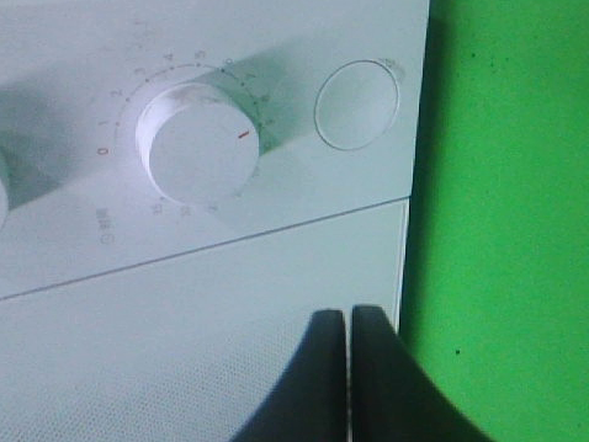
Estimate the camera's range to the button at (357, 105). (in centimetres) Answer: 22.3 cm
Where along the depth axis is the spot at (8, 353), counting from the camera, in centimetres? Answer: 23.3 cm
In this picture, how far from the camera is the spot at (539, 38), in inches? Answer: 7.6 in
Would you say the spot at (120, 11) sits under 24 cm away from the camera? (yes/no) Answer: Yes
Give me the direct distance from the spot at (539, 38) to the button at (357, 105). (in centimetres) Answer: 6.5 cm
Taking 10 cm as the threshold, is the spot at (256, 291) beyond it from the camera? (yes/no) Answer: Yes
